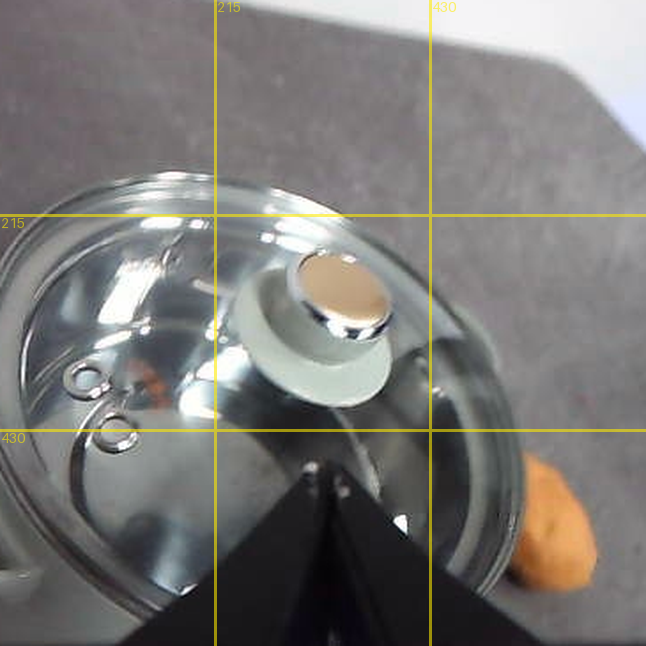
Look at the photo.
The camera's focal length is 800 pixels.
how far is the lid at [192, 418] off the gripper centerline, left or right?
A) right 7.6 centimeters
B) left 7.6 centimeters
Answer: B
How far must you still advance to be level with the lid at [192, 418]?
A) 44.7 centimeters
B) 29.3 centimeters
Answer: B
